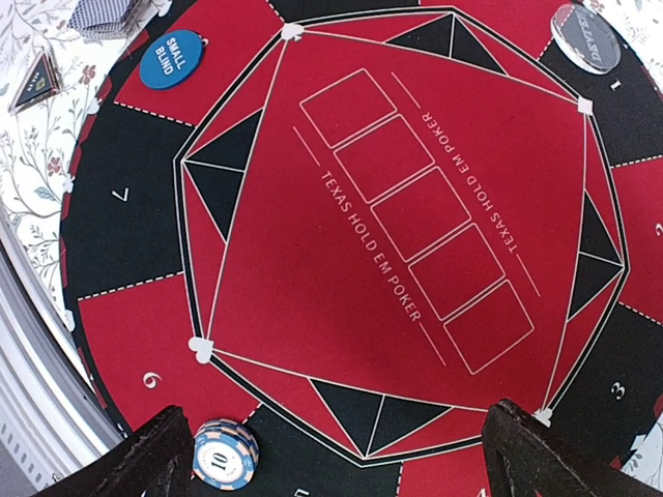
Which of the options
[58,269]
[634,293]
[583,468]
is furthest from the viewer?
[58,269]

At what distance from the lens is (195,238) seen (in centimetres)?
19.1

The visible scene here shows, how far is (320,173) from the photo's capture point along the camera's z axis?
190 mm

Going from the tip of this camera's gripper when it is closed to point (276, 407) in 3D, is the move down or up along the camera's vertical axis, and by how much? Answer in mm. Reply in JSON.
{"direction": "down", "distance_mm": 38}

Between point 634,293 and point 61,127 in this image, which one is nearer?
point 634,293

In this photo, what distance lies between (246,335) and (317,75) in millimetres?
157

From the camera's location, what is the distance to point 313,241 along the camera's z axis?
187 mm

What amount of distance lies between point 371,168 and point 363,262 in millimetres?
51

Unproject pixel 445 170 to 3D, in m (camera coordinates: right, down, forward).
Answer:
(0.063, -0.042, 0.186)

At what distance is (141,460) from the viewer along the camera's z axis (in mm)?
65

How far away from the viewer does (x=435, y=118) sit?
189 millimetres

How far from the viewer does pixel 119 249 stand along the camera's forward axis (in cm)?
19.4

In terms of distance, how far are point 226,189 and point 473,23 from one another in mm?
196

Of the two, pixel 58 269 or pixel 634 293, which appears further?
pixel 58 269

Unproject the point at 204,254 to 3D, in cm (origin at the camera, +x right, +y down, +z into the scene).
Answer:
(-7.2, 0.4, 19.0)

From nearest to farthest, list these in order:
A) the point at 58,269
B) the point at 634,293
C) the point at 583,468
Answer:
the point at 583,468 < the point at 634,293 < the point at 58,269

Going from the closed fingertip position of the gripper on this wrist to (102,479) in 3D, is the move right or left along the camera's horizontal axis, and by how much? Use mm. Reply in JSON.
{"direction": "left", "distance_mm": 50}

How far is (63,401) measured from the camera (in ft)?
0.626

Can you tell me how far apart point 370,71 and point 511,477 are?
0.208m

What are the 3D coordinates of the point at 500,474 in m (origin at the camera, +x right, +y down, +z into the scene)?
(0.048, 0.065, 0.078)

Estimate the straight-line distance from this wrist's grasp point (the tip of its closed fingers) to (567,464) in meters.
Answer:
0.063

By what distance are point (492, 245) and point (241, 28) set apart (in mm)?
210

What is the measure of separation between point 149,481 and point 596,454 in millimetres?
262

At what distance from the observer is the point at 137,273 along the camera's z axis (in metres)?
0.192

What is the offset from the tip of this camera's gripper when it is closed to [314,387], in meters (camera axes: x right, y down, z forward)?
(-0.012, 0.025, 0.088)

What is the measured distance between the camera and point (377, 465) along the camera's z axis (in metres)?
0.176

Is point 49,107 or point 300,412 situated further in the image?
point 49,107
